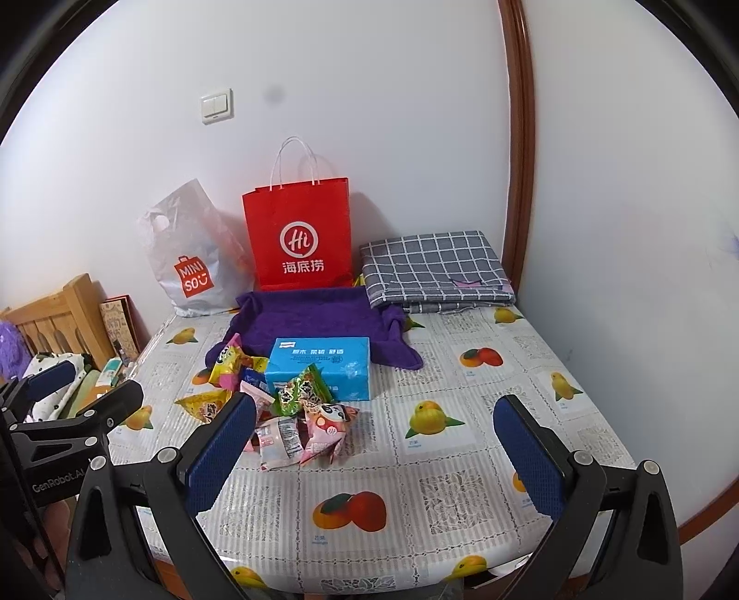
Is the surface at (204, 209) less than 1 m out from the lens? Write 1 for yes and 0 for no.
1
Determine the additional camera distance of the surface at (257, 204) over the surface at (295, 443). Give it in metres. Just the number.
0.204
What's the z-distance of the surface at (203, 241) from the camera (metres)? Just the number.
0.516
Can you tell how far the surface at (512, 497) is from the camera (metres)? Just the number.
0.264
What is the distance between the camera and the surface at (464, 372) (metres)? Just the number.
0.456
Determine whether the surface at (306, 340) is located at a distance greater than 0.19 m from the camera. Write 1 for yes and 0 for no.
1
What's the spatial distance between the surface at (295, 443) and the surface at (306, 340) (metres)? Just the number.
0.170
